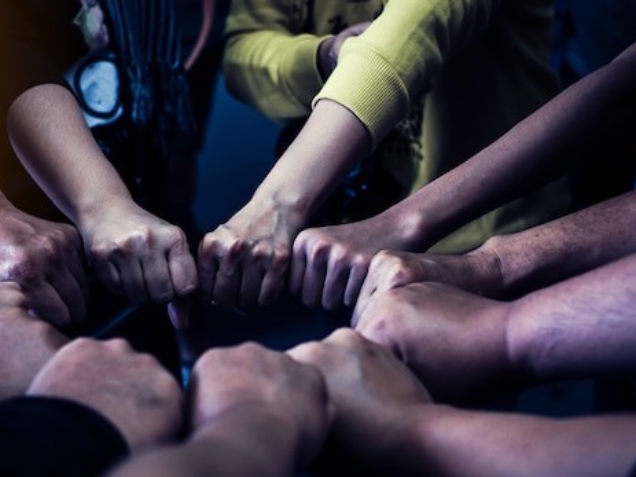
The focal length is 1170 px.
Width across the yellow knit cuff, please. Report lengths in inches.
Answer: Best guess: 3.3 inches.
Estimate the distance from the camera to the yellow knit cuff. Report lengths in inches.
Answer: Somewhere near 46.8 inches.
